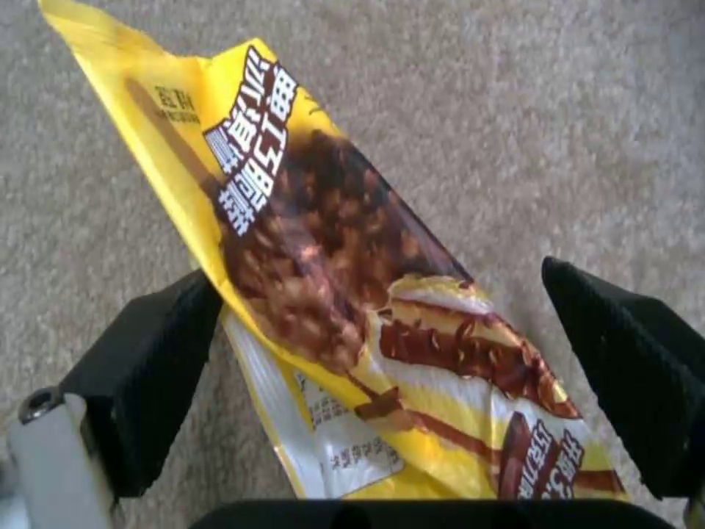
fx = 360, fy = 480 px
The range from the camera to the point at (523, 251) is fifteen centimetres.
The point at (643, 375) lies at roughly eight centimetres from the camera.
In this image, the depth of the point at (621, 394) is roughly nine centimetres.
